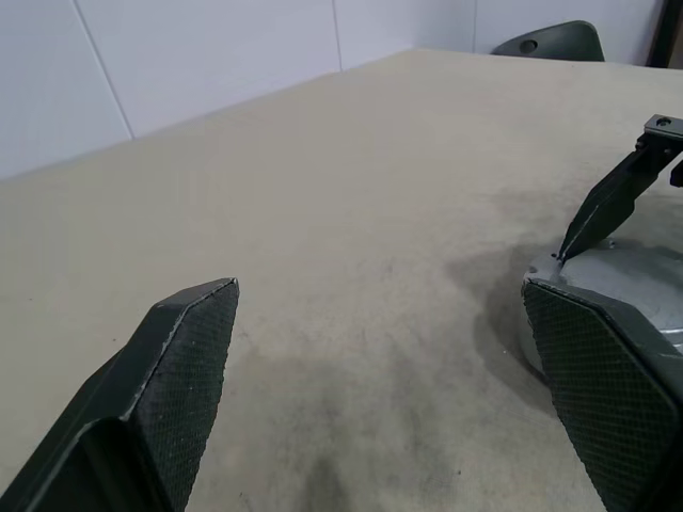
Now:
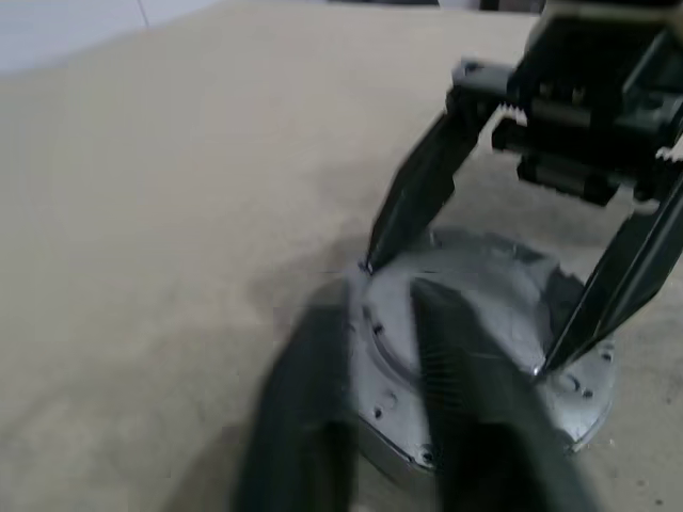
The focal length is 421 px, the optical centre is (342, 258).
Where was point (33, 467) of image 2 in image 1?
[306, 353]
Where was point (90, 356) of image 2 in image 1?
[332, 296]
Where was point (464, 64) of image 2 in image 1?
[656, 119]
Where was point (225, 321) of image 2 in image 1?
[431, 288]
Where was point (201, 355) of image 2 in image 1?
[414, 307]
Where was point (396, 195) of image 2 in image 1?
[591, 205]
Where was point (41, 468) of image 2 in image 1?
[311, 354]
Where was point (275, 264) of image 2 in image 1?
[467, 255]
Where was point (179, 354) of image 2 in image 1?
[398, 304]
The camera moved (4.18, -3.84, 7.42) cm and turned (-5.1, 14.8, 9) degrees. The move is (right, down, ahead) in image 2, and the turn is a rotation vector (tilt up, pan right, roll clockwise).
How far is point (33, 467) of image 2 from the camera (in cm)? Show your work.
Match in image 1: (306, 353)
Lens distortion: too large to triangulate
Depth ≈ 15.3 cm
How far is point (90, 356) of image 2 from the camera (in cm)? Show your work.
Match in image 1: (332, 296)
Lens distortion: small
With the camera's turn undone = (332, 296) rotated by (5.1, -14.8, -9) degrees = (224, 269)
Disparity in x = 224 - 90 = 134 px
Pixels from centre = 224 - 342 = -118 px
Depth = (focal length · move right - pixels from centre · move ahead) / disparity = (421 · 4.18 - (-118) · 7.42) / 134 = (1759.78 - (-875.56)) / 134 = 2635.34 / 134 = 19.7 cm
